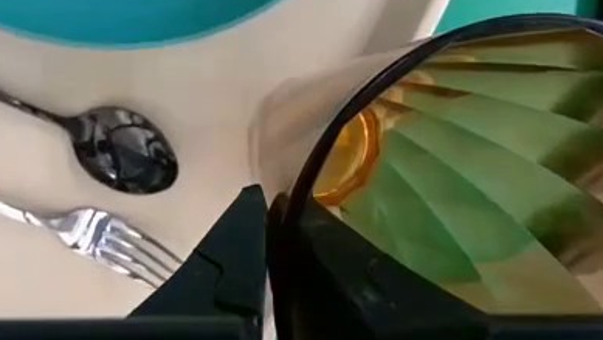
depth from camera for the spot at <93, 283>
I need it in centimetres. 25.2
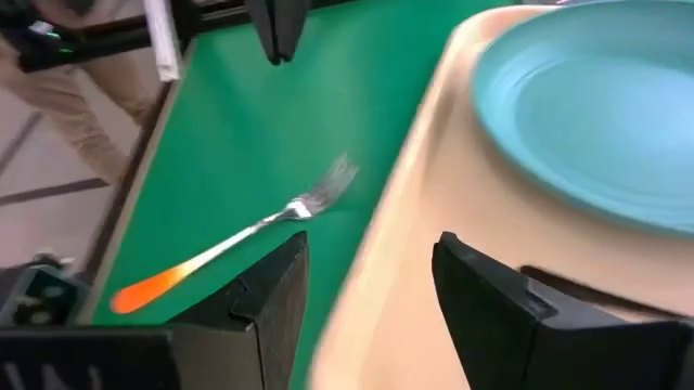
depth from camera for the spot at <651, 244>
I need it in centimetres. 21.3
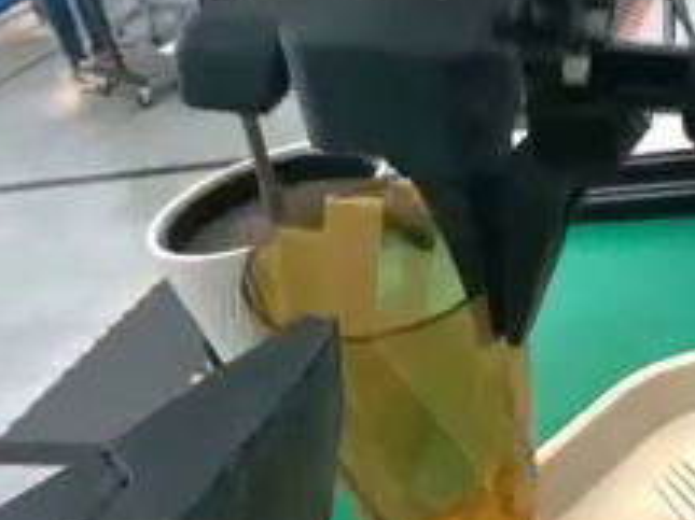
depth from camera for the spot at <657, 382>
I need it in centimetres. 50.7
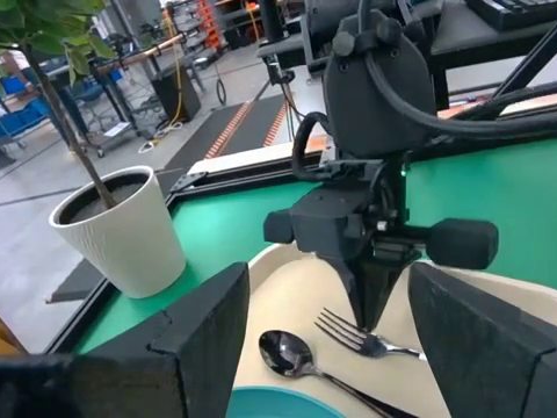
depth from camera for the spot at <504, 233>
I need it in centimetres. 39.7
